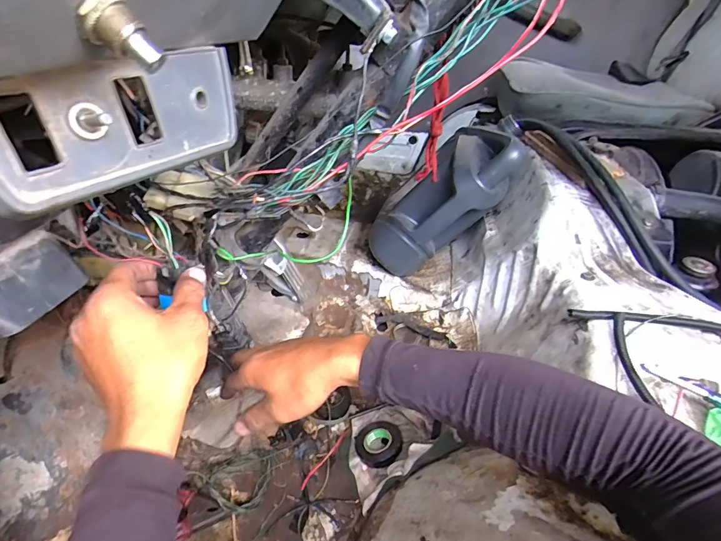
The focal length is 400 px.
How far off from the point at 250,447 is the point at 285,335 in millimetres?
211

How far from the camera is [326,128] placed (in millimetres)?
387

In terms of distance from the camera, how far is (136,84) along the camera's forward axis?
192 millimetres

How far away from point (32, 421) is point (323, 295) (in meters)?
0.502

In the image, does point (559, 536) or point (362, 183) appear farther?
point (362, 183)

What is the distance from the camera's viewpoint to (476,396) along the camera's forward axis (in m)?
0.303

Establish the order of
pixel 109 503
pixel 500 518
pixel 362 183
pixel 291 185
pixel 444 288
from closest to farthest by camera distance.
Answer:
pixel 109 503 < pixel 500 518 < pixel 291 185 < pixel 444 288 < pixel 362 183

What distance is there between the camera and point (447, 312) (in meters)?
0.756

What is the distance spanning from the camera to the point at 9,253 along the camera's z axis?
25.8 centimetres

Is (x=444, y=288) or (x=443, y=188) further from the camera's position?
(x=444, y=288)

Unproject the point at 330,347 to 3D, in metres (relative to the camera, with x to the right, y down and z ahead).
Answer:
(-0.027, 0.069, 0.354)

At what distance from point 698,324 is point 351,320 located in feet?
1.722

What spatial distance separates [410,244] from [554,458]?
0.492 metres

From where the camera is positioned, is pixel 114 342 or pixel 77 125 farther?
pixel 114 342

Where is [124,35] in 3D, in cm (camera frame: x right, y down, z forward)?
(-8.2, -8.1, 13.7)

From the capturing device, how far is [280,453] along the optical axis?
548mm

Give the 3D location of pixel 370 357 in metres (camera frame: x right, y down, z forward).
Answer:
(0.009, 0.074, 0.336)

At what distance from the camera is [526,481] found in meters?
0.355

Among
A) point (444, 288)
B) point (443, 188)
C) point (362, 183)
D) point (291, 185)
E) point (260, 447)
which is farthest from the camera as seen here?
point (362, 183)

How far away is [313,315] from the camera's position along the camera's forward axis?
78.8cm

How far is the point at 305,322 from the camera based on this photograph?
75.8 cm

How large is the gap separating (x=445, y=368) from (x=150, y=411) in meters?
0.214

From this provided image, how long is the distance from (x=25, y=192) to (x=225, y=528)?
1.504ft
